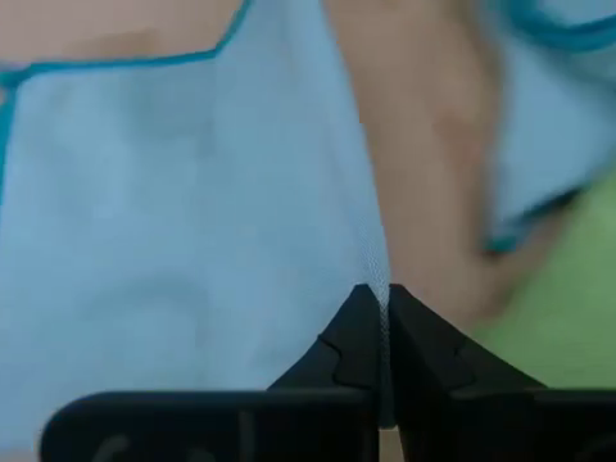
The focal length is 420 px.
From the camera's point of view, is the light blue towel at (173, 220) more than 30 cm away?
Nope
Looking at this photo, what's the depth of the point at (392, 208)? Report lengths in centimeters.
18.6
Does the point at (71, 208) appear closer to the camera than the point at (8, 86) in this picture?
Yep
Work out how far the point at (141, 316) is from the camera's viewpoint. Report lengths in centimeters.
17.6
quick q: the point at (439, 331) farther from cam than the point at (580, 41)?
Nope
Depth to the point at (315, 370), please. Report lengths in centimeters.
6.3
